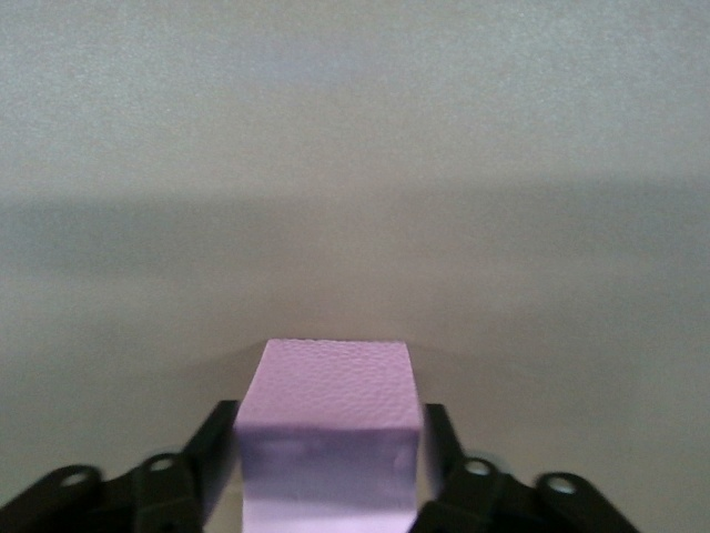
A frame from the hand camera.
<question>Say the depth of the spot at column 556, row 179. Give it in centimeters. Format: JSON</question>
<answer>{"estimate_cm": 16.4}</answer>
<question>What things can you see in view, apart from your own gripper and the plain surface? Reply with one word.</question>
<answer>Block</answer>
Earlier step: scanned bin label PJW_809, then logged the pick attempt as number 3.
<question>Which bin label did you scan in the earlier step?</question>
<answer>PJW_809</answer>
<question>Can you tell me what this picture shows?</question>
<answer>A pinkish-purple block sits between the two black fingers of a gripper, with a plain greyish-beige surface behind it.</answer>
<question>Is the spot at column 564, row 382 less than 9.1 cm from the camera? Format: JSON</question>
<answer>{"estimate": false}</answer>
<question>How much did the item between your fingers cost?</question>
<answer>I can't tell its price from the photo.</answer>
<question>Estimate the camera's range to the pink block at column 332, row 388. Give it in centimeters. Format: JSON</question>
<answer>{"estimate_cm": 14.8}</answer>
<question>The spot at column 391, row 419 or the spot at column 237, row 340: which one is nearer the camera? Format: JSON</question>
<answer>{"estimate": "spot at column 391, row 419"}</answer>
